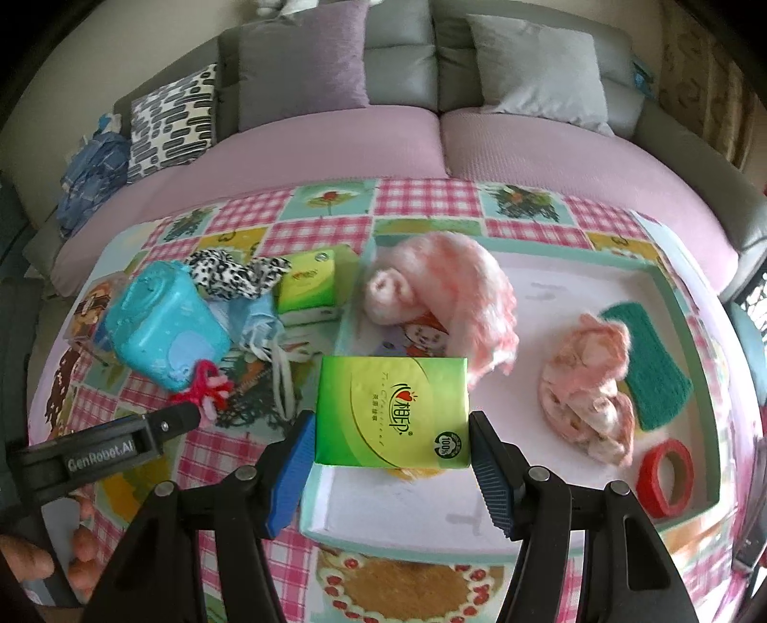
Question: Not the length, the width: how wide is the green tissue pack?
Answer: About 2.4 inches.

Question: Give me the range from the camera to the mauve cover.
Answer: About 17.6 inches.

